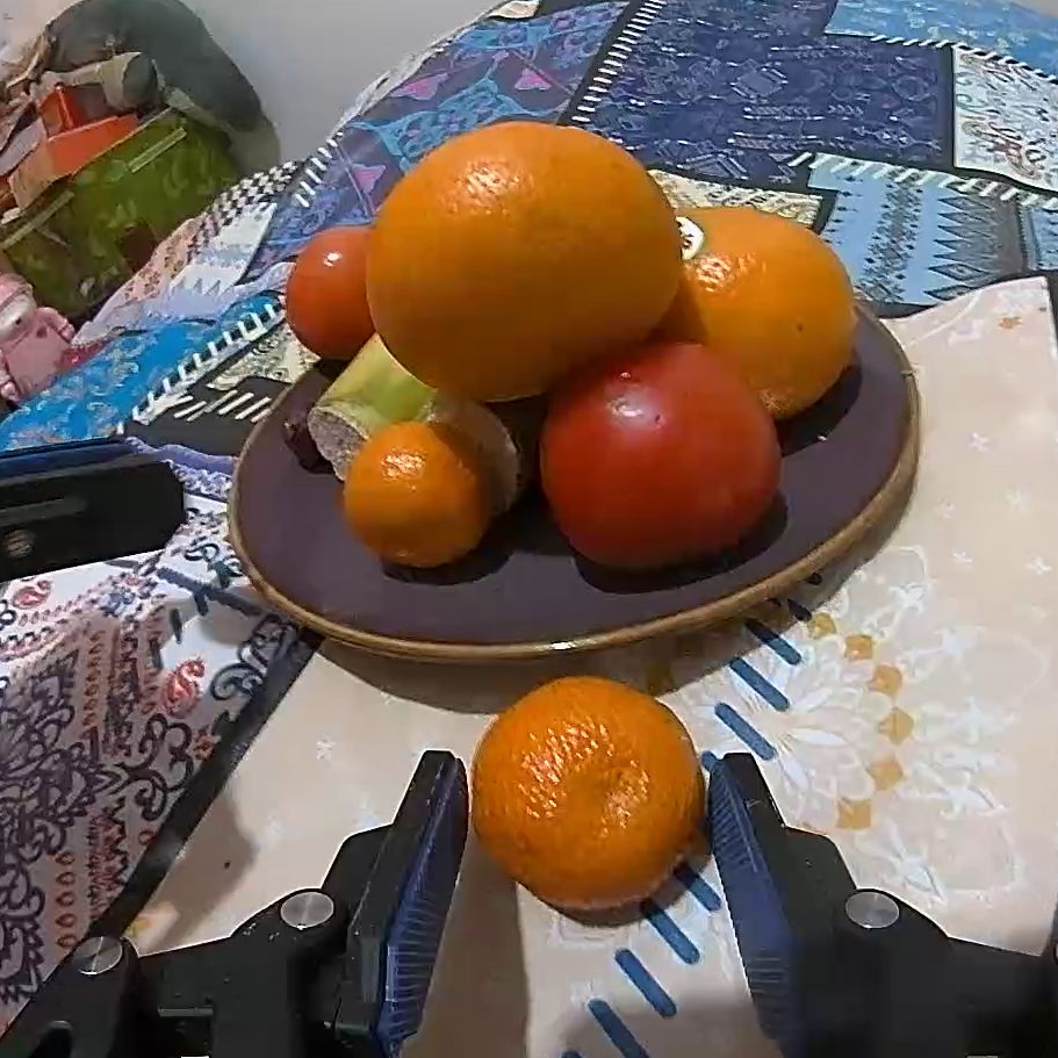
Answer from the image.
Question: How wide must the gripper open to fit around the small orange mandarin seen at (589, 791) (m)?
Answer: Around 0.036m across.

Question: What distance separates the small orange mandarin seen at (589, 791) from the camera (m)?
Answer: Depth: 0.101m.

